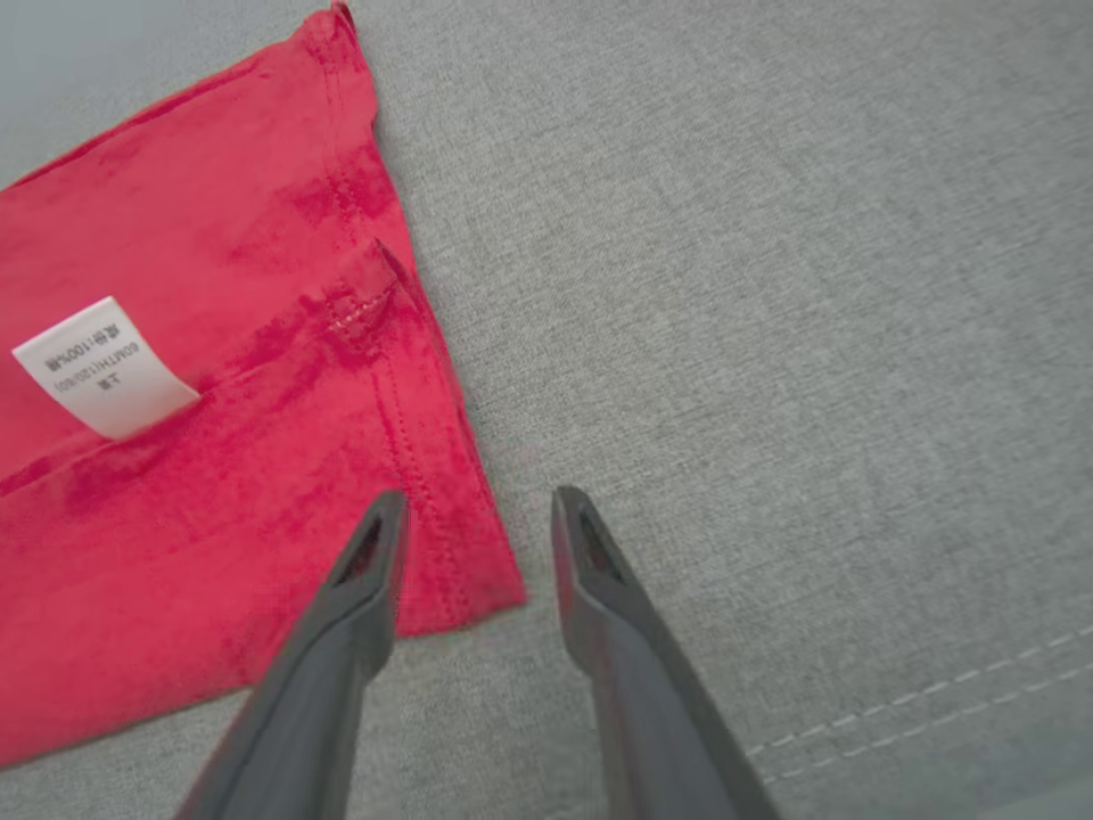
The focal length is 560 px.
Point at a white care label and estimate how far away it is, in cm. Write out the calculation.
Position in the image: (104, 365)
Edge pixels: (59, 322), (150, 425)
Apparent span = √((150 − 59)² + (425 − 322)²) = 137 px
True span ≈ 3.2 cm
Distance from the camera = focal length × true span ÷ apparent span = 560 × 3.2 ÷ 137 = 13.1 cm
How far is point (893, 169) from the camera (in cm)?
12.4
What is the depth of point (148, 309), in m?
0.17
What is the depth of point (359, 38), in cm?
21.5
